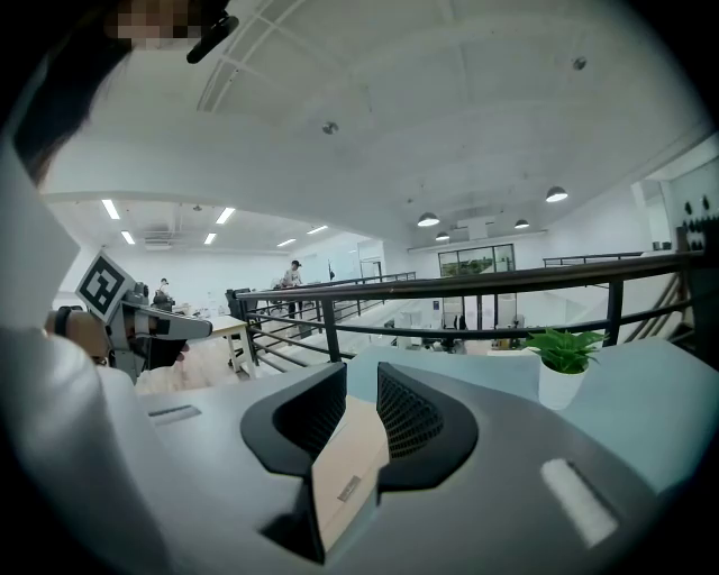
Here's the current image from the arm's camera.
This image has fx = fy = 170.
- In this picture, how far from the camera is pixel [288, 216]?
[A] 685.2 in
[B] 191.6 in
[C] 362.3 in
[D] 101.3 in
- D
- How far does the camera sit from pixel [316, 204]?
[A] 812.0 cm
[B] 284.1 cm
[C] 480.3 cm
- B
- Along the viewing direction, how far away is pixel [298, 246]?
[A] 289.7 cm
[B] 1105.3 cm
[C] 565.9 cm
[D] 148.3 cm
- C
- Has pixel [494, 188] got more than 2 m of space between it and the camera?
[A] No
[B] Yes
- B
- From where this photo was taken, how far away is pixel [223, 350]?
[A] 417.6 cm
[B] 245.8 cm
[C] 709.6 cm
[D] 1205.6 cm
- B
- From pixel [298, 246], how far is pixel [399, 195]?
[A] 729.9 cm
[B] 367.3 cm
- B
